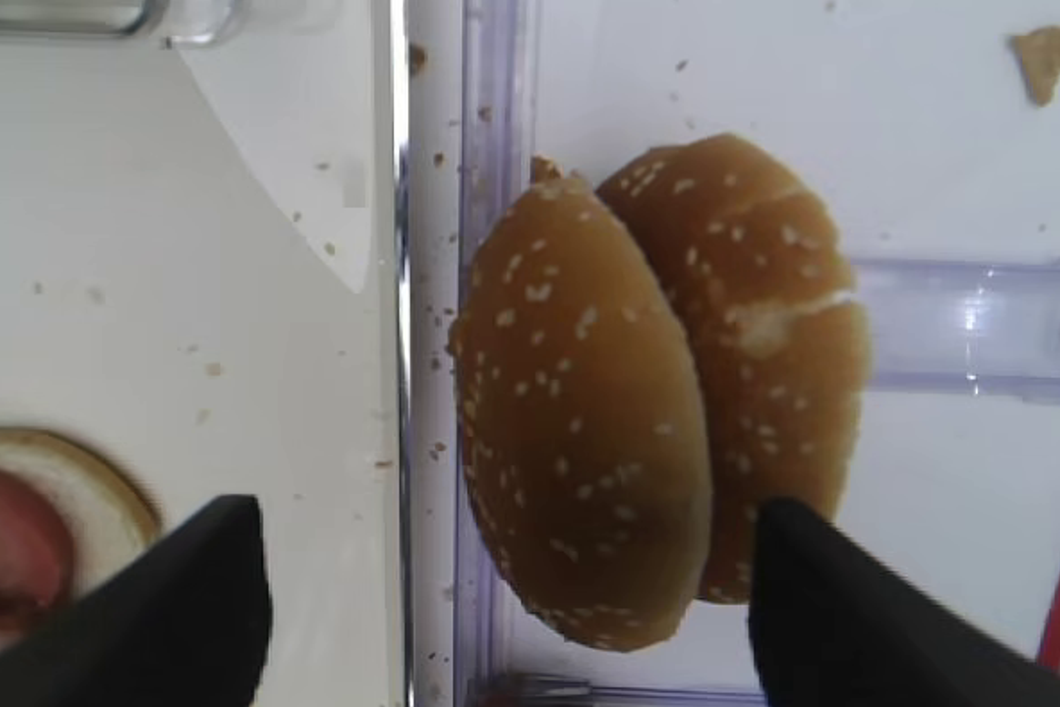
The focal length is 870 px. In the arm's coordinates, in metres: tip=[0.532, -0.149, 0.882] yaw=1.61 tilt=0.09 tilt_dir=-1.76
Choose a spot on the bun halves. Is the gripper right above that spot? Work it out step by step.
Bun halves: at (666, 387)
Spot straight below the gripper: (521, 480)
Error right in the image ≈ 0.022 m
Error up in the image ≈ 0.018 m
Image right, in the arm's axes = (cos(yaw), sin(yaw)) = (cos(1.61), sin(1.61)) = (-0.039, 0.999)
Image up, in the arm's axes = (-sin(yaw), cos(yaw)) = (-0.999, -0.039)
Move = error right * image right + error up * image up = 0.022 * (-0.039, 0.999) + 0.018 * (-0.999, -0.039) = (-0.019, 0.021) m
Target = tip + move = (0.532, -0.149) + (-0.019, 0.021) = (0.513, -0.128) m
Distance to move = sqrt((-0.019)^2 + 0.021^2) = 0.028 m
Lined up (within 0.02 m)? 0.028 >= 0.02, so no
